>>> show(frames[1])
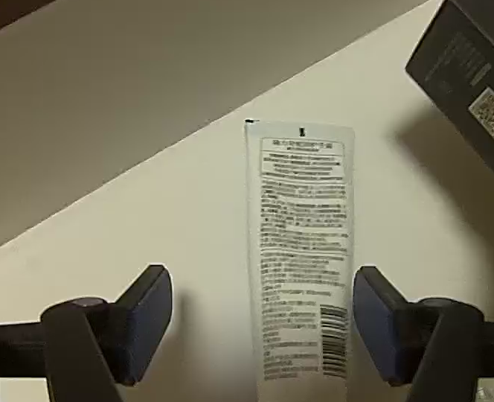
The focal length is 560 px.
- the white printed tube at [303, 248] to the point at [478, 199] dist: 0.083 meters
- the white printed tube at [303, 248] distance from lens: 0.198 meters
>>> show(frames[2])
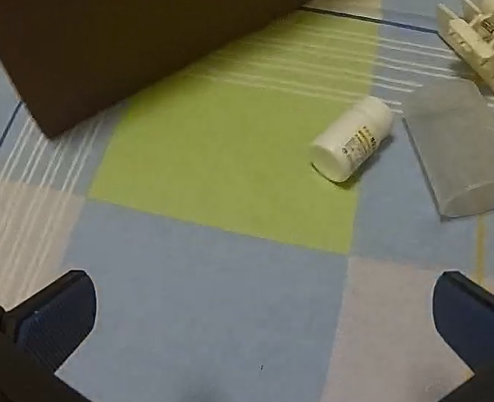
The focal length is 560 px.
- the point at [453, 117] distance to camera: 0.288 meters
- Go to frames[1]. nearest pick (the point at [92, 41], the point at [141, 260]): the point at [92, 41]
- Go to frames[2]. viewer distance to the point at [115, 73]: 0.312 meters
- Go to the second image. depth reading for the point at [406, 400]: 0.244 meters
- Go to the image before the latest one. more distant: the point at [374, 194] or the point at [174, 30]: the point at [374, 194]
